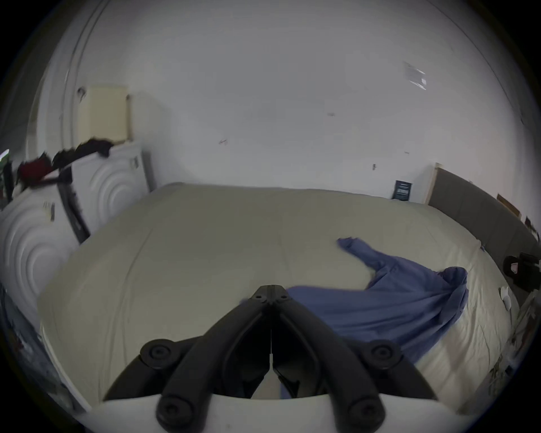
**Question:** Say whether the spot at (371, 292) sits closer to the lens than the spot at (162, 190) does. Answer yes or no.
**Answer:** yes

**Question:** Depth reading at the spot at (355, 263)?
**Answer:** 39cm

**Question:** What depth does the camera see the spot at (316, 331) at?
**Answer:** 6cm

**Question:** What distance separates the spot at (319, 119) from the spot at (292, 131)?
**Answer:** 18cm

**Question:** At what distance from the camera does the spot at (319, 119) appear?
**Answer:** 78cm

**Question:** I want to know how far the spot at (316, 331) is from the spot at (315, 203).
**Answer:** 73cm

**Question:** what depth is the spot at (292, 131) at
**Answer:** 83cm

